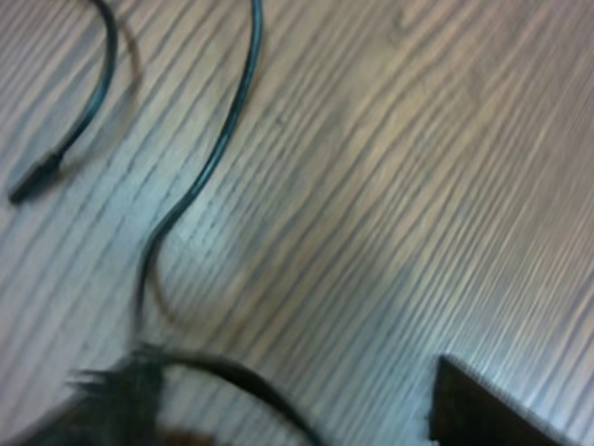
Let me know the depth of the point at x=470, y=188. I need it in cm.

Around 22 cm

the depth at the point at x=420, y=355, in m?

Around 0.22 m

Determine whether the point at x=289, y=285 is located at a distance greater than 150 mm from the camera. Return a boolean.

True

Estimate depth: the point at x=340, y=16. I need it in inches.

Around 9 in

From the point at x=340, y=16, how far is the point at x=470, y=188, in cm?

Around 11 cm

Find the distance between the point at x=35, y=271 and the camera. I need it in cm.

Around 19 cm

